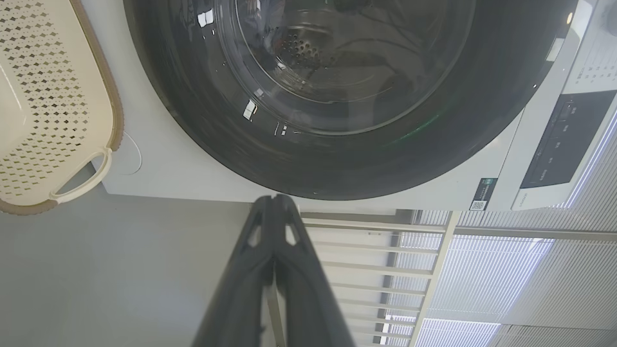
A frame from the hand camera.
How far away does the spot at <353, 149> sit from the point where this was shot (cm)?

41.4

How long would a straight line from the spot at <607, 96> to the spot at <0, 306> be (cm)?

81.6

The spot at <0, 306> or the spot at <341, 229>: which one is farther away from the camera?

spot at <341, 229>

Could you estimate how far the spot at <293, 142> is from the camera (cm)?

41.4

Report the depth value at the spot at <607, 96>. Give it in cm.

38.7

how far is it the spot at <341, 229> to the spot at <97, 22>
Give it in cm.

149.9

